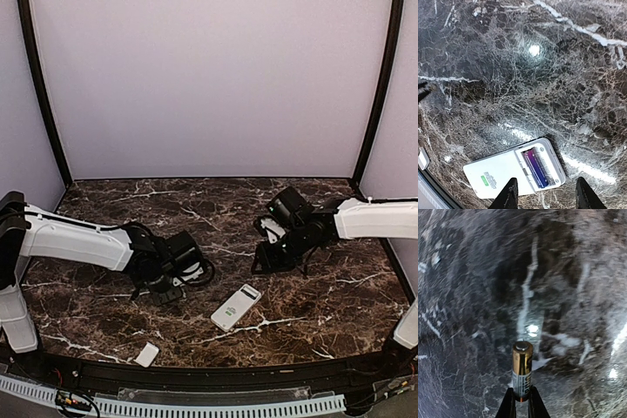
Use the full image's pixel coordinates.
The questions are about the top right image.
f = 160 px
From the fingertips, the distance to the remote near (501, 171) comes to 9.3 cm.
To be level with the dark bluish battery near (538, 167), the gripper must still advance 4.9 cm.
